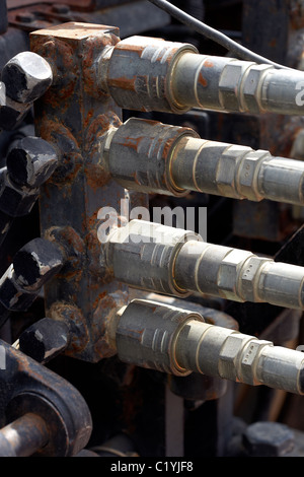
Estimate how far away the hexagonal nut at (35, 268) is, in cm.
102.2
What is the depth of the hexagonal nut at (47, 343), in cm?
103.9
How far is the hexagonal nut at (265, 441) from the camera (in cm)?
129.2
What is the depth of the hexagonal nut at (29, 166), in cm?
100.0
